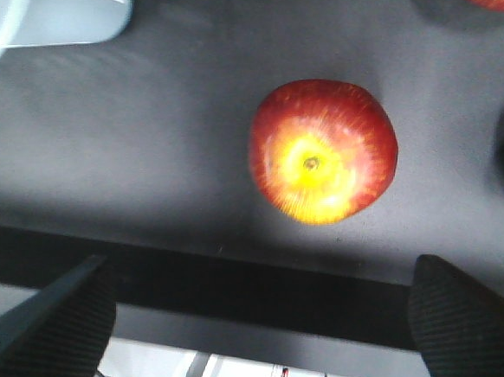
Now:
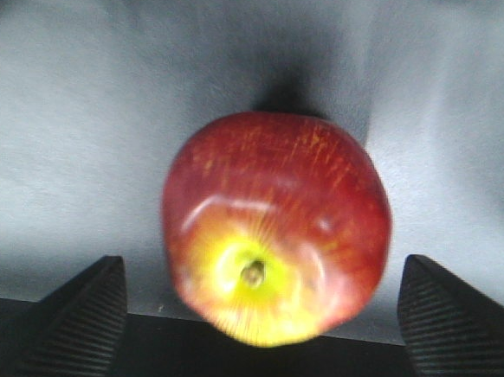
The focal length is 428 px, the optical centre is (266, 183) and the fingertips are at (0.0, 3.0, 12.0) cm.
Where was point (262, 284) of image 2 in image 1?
[317, 169]
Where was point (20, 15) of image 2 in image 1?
[154, 26]
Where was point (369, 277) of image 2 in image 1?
[383, 166]
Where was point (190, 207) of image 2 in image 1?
[275, 120]
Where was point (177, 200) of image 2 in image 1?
[266, 118]
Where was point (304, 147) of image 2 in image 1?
[345, 89]
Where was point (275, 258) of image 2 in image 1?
[326, 152]
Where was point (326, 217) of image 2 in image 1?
[359, 125]
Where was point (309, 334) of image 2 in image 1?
[343, 209]
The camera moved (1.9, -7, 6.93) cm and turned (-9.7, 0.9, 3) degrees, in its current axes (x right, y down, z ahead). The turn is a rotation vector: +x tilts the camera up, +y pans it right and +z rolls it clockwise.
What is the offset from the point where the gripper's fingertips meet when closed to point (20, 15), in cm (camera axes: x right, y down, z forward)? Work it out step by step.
Match in image 1: (154, 26)
Lens distortion: small
With the camera's turn undone = (154, 26) rotated by (9.7, -0.9, -3) degrees = (127, -56)
Shift in x = 127 − 20 = 107 px
Pixels from centre = 127 − 266 = -139 px
Depth = (focal length × move right − pixels from centre × move ahead) ÷ shift = (428 × 1.9 − (-139) × 6.93) ÷ 107 = (813.2 − (-963.27)) ÷ 107 = 1776.47 ÷ 107 = 16.6 cm
Right of the camera = (x − centre x) × depth ÷ focal length = (20 − 266) × 16.6 ÷ 428 = -9.5 cm
Down from the camera = (y − centre y) × depth ÷ focal length = (15 − 183) × 16.6 ÷ 428 = -6.5 cm
From the fingertips = (right, down, depth) − fingertips = (-9.5, -6.5, 16.6) − (0.0, 3.0, 12.0) = (-9.5, -9.5, 4.6) cm
Between the fingers? no
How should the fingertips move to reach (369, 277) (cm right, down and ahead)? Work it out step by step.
Match in image 1: (383, 166)
Lens distortion: small
With the camera's turn undone = (383, 166) rotated by (9.7, -0.9, -3) degrees = (375, 86)
Shift in y = 86 − 277 = -191 px
Pixels from centre = 86 − 183 = -97 px
Depth = (focal length × move down − pixels from centre × move ahead) ÷ shift = (428 × (-7) − (-97) × 6.93) ÷ (-191) = (-2996 − (-672.21)) ÷ (-191) = -2323.79 ÷ (-191) = 12.2 cm
Right of the camera = (x − centre x) × depth ÷ focal length = (369 − 266) × 12.2 ÷ 428 = 2.9 cm
Down from the camera = (y − centre y) × depth ÷ focal length = (277 − 183) × 12.2 ÷ 428 = 2.7 cm
From the fingertips = (right, down, depth) − fingertips = (2.9, 2.7, 12.2) − (0.0, 3.0, 12.0) = (2.9, -0.3, 0.2) cm
Between the fingers? maybe
